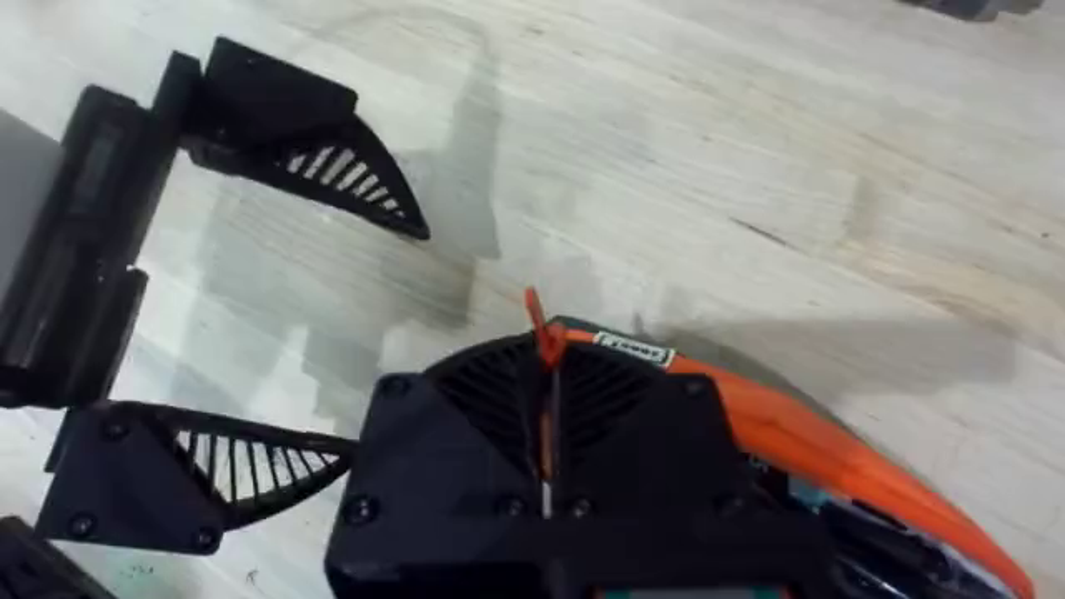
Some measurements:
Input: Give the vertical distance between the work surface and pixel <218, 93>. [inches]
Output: about 6.1 inches
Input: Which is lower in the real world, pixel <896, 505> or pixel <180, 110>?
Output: pixel <896, 505>
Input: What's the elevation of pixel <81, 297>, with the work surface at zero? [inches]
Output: about 7.2 inches
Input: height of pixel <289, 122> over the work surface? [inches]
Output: about 5.5 inches
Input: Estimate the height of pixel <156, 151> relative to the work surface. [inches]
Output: about 6.9 inches
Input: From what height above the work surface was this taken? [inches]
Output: about 13.0 inches
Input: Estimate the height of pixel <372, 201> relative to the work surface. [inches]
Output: about 4.0 inches
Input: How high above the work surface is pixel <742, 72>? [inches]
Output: about 0.0 inches
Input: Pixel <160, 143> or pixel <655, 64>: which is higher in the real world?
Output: pixel <160, 143>
